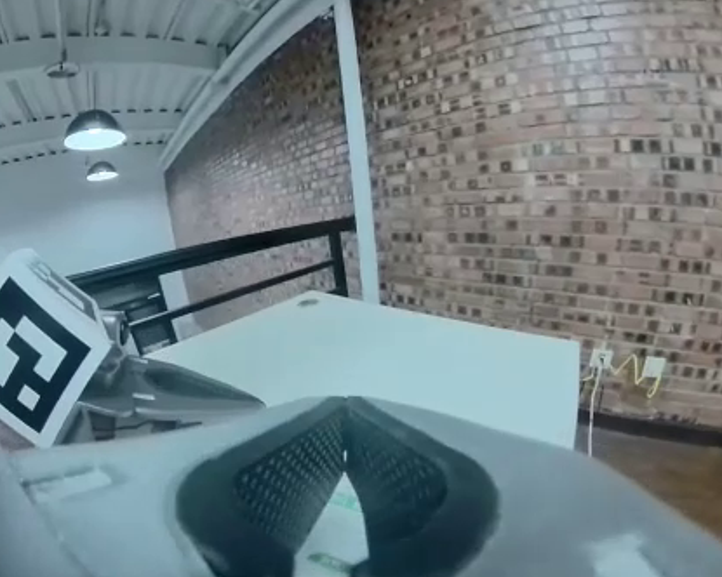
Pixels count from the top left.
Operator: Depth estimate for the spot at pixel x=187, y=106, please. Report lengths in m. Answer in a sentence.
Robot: The photo places the spot at pixel x=187, y=106 at a depth of 2.88 m.
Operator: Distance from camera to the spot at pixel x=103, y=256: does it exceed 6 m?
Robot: No.
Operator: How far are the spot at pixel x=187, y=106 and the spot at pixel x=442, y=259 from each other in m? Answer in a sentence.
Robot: The Euclidean distance from the spot at pixel x=187, y=106 to the spot at pixel x=442, y=259 measures 4.20 m.
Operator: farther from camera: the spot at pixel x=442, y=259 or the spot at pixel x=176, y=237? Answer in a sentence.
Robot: Checking the spot at pixel x=442, y=259 against the spot at pixel x=176, y=237, the farther from the camera turns out to be the spot at pixel x=176, y=237.
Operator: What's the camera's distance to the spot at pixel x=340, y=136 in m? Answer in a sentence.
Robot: The scene depth at the spot at pixel x=340, y=136 is 1.39 m.
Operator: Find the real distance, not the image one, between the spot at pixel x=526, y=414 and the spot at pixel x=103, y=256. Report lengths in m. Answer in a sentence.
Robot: In the real scene, the spot at pixel x=526, y=414 and the spot at pixel x=103, y=256 are separated by 5.96 m, point to point.
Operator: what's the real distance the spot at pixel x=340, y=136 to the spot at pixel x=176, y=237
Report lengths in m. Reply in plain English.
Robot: Straight-line distance, the spot at pixel x=340, y=136 to the spot at pixel x=176, y=237: 4.79 m.
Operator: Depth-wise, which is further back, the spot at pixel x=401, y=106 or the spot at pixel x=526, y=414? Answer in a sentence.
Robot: When the spot at pixel x=401, y=106 and the spot at pixel x=526, y=414 are compared by camera distance, the farther is the spot at pixel x=401, y=106.
